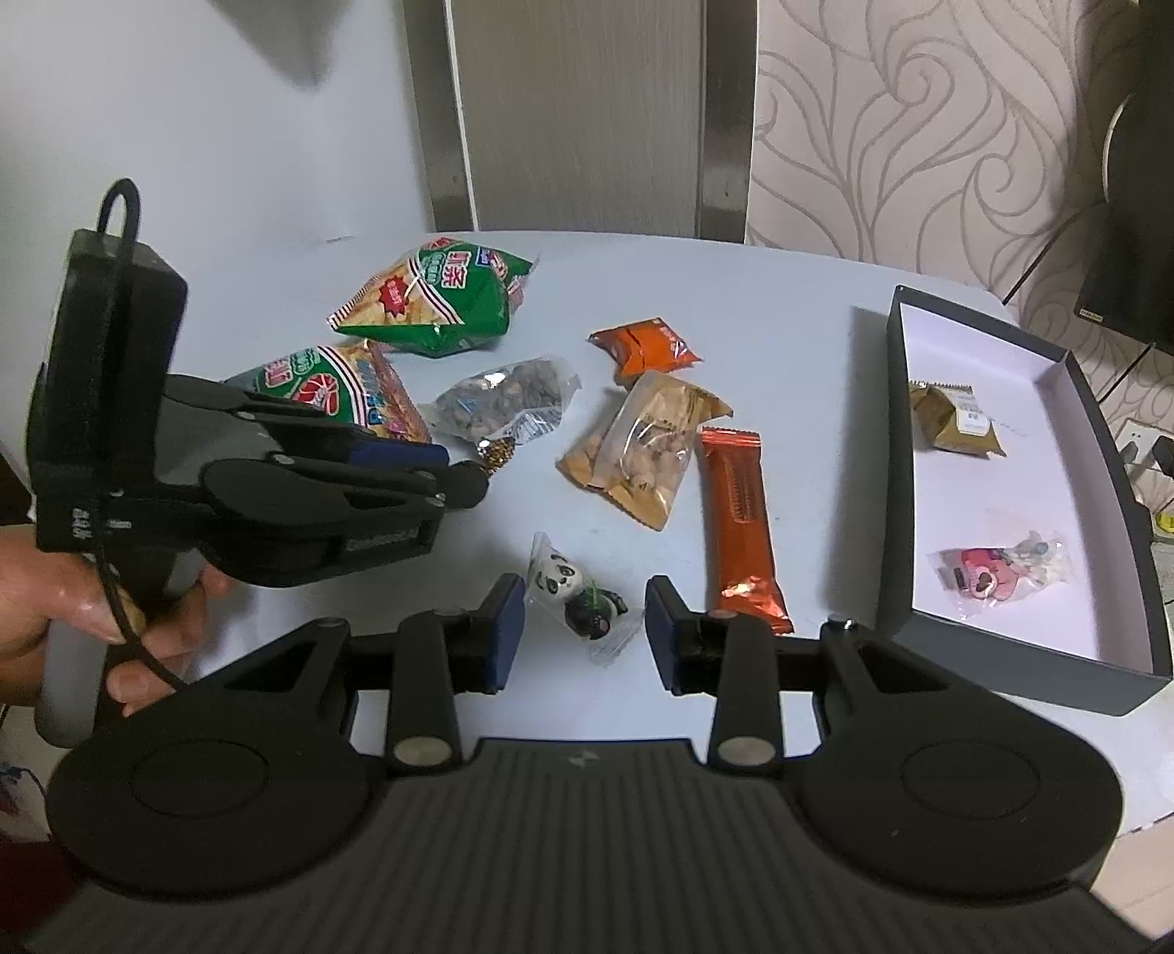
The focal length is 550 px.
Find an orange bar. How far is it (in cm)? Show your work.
Pixel: (735, 498)
Edges: (710, 536), (768, 526)
Size in pixels = sqrt((768 - 710)**2 + (536 - 526)**2) = 59 px
Real size ~ 2.8 cm
Depth = focal length * real size / size in pixels = 550 * 2.8 / 59 = 26.1 cm
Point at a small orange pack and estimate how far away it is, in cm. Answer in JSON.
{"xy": [646, 346], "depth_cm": 34.3}
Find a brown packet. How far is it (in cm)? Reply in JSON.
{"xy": [952, 419], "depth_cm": 27.1}
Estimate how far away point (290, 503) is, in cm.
14.0
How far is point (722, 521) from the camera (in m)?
0.25
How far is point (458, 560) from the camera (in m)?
0.26
